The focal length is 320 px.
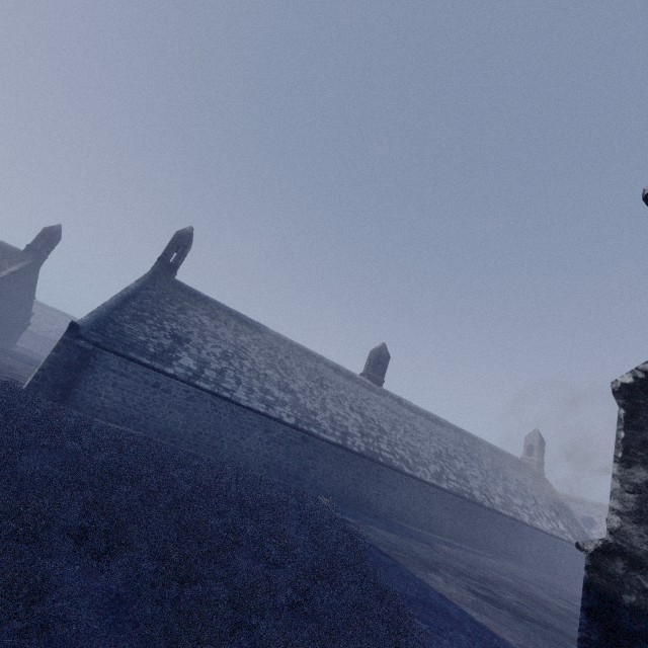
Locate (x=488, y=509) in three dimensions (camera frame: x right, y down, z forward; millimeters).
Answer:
(11997, 13547, 23625)

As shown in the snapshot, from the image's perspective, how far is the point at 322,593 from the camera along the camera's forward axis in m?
5.02

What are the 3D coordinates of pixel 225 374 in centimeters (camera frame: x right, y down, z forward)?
(-552, 280, 1811)

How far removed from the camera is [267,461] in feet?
56.8

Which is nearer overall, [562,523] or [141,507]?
[141,507]

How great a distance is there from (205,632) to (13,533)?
8.40 feet

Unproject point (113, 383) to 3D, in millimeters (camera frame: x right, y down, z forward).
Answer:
(-9630, 2715, 14852)

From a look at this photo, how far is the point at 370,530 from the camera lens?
1345cm

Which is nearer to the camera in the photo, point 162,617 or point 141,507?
point 162,617

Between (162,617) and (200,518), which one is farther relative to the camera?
(200,518)

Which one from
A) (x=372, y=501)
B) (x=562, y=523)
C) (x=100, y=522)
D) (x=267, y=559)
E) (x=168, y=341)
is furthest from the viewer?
(x=562, y=523)

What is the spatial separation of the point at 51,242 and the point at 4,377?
24.4 m

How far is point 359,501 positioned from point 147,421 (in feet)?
41.7

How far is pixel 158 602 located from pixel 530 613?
12312mm

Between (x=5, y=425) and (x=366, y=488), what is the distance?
58.1 feet

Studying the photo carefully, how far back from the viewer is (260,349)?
2219cm

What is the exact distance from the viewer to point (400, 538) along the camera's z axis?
14.5 metres

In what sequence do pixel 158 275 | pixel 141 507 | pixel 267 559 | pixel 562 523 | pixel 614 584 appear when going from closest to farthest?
1. pixel 614 584
2. pixel 141 507
3. pixel 267 559
4. pixel 158 275
5. pixel 562 523

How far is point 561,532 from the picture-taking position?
27375 millimetres

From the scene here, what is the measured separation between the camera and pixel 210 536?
4.73 meters

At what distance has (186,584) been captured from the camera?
363 cm

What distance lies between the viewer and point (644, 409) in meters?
3.67

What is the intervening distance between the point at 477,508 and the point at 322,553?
2168cm
